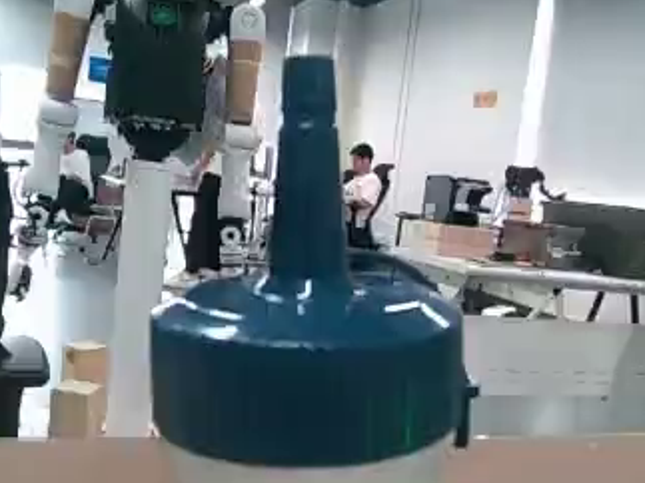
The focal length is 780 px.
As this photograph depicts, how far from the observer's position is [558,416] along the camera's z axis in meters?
3.211

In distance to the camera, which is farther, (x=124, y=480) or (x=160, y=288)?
(x=160, y=288)

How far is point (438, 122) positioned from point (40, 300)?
140.51 inches

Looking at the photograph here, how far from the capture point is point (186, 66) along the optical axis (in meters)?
1.945

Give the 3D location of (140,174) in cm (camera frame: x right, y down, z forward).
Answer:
(-45.9, -16.6, 201.8)

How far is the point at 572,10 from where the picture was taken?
18.353 ft

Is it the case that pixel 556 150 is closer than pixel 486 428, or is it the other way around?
pixel 486 428

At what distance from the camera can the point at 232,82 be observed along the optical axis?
2018 millimetres

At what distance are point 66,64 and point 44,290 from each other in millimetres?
3103

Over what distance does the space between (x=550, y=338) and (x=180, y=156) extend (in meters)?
1.245

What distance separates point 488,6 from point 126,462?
622.8 centimetres

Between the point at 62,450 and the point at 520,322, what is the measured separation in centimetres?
201.7

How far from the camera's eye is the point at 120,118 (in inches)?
75.91

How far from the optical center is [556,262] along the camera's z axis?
2.450 metres

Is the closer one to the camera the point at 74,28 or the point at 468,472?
the point at 468,472

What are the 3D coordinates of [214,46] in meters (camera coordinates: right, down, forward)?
(-0.270, -0.491, 2.029)

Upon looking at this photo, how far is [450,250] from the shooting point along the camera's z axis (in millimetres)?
2411

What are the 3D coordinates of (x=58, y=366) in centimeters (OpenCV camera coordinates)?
(-113.5, 54.4, 336.9)

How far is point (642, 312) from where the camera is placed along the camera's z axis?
13.051ft

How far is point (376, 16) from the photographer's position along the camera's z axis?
7186mm

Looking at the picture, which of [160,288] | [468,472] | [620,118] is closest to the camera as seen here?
[468,472]

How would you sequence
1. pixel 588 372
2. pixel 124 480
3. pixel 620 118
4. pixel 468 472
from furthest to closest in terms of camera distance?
pixel 620 118 → pixel 588 372 → pixel 468 472 → pixel 124 480

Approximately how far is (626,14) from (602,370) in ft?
11.172
